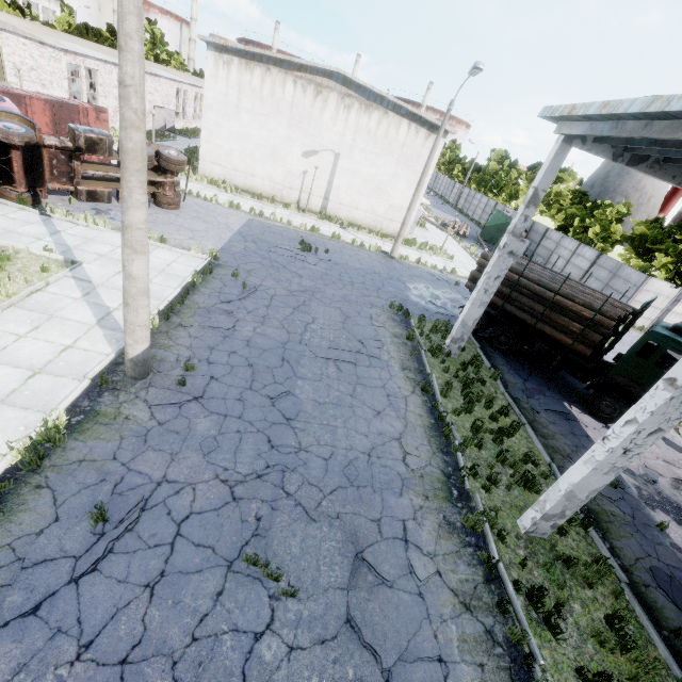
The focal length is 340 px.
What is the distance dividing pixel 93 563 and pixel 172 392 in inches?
144

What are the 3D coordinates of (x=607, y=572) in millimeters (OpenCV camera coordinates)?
(5562, 4829, 7105)

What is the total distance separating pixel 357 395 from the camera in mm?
9820

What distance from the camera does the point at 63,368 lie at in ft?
25.0

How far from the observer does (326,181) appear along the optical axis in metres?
25.2

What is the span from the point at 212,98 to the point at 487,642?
29121mm

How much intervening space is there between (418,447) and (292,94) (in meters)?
23.9

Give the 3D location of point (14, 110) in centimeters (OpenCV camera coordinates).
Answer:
(-1250, -883, 1305)

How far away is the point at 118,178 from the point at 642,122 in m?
19.8

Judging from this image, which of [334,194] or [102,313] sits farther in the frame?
[334,194]

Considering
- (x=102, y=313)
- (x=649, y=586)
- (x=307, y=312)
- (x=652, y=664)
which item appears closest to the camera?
(x=652, y=664)

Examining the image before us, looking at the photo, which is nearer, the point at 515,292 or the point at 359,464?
the point at 359,464

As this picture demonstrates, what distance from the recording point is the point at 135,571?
5.01 m

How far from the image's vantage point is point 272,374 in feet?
31.2

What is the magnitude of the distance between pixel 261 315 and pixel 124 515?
739 cm

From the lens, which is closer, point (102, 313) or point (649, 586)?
point (649, 586)

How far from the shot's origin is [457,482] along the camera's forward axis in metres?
8.24

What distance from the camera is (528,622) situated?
6.03m

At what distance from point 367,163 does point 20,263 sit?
2118cm

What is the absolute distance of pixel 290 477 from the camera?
702cm

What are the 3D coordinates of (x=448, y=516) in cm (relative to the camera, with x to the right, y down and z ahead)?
(231, 379, 737)

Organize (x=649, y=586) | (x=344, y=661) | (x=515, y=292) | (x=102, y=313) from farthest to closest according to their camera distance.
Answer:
(x=515, y=292) > (x=102, y=313) > (x=649, y=586) > (x=344, y=661)

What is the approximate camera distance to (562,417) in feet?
40.0
